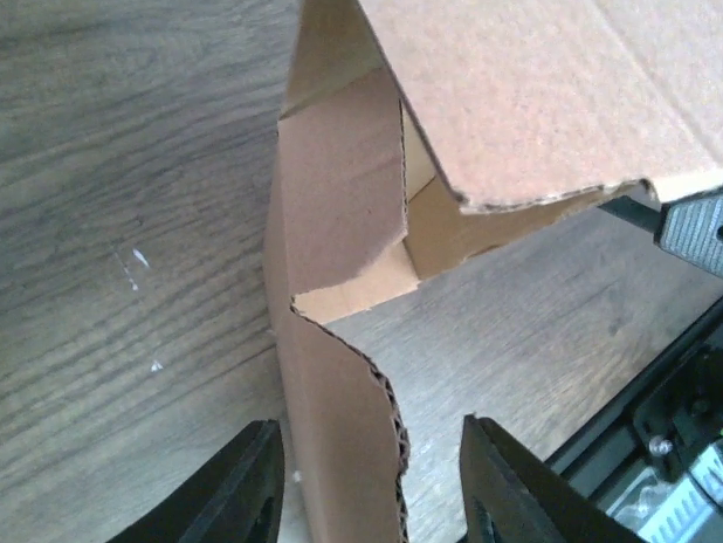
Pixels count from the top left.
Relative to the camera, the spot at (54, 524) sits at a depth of 9.2 in.
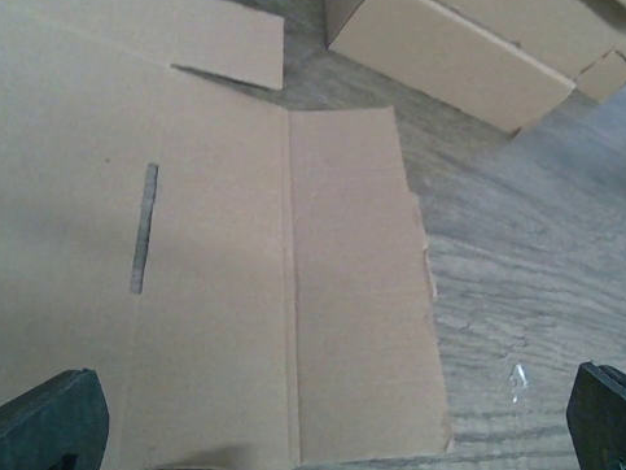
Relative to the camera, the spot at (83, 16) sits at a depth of 9.3 in.
